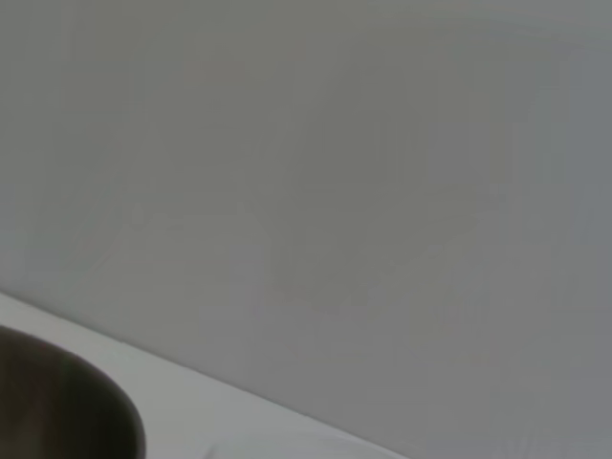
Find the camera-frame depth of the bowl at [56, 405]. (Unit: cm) approximately 22.4 centimeters
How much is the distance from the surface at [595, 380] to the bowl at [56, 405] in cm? approximately 30.6 centimeters
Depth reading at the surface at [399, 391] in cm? approximately 40.7 centimeters
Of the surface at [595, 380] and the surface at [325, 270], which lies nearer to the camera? the surface at [595, 380]
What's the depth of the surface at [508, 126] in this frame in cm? approximately 36.5 centimeters
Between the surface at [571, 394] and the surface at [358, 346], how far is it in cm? approximately 14.0 centimeters
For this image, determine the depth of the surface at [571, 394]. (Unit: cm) approximately 36.6 centimeters
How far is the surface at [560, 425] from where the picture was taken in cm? approximately 37.0 centimeters
